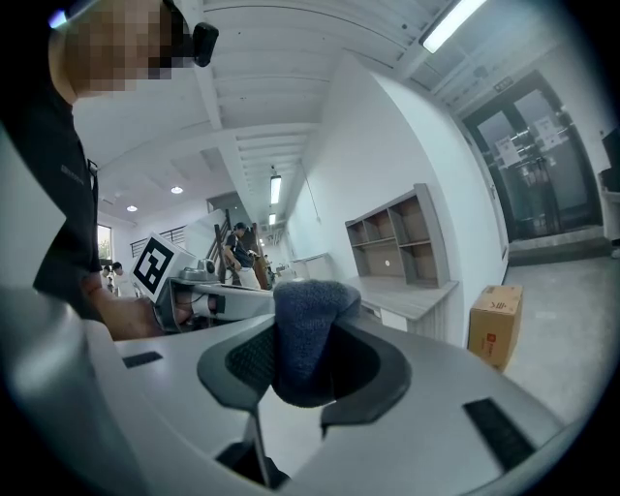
Q: Quick sanity check: the point at x=276, y=318 more than 200 millimetres out from the camera? Return a boolean.
A: false
Q: Which lies at a shorter distance from the camera: the point at x=415, y=319 or the point at x=394, y=264? Tell me briefly.
A: Closer: the point at x=415, y=319
Q: Relative to the camera, is the point at x=255, y=132 nearer than the point at x=319, y=224? Return a boolean.
A: true
Q: Estimate the true distance between the point at x=276, y=318 and the point at x=394, y=264. Tell me briefly.
A: approx 1301 millimetres
